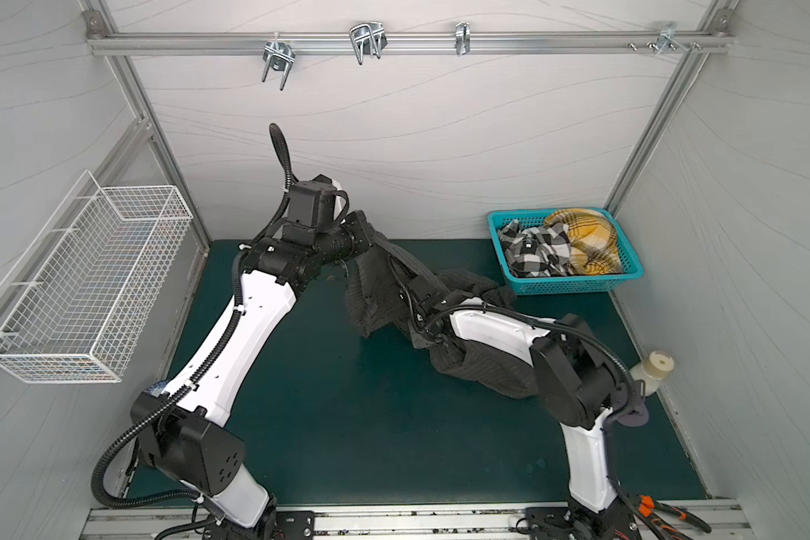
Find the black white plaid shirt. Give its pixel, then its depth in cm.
(534, 252), 108.0 cm
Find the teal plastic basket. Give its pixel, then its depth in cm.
(518, 285), 106.0 cm
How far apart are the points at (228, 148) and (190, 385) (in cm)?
75.4
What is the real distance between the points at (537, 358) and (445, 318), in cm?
19.2
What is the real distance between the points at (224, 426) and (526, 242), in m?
0.898
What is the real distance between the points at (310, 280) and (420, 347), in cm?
40.6
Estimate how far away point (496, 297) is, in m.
1.054
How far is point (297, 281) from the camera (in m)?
0.526
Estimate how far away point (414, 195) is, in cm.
119.0
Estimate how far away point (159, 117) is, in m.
0.980
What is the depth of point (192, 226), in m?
1.201
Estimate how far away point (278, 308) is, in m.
0.518
